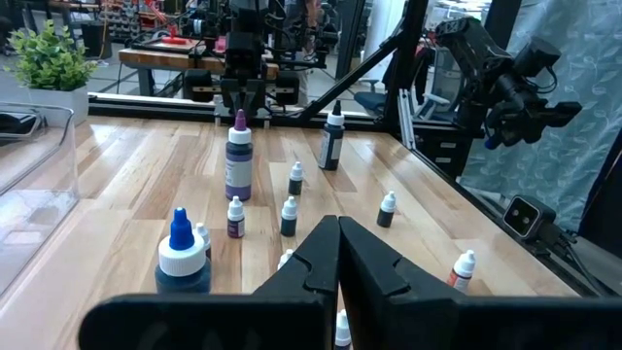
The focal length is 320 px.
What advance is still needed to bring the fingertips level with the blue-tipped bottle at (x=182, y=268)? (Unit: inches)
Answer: 2.5 in
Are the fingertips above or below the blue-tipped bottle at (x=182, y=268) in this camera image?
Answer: Above
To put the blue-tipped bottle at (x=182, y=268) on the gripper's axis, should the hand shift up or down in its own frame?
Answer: Down
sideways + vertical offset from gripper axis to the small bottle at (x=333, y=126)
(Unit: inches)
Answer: Right by 0.8 in, down by 1.6 in
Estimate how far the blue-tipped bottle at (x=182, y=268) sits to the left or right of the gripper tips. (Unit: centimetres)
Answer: Left by 9.0 cm
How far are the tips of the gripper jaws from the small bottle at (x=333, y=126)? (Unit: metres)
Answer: 0.422 m
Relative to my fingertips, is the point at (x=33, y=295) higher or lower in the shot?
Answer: Lower
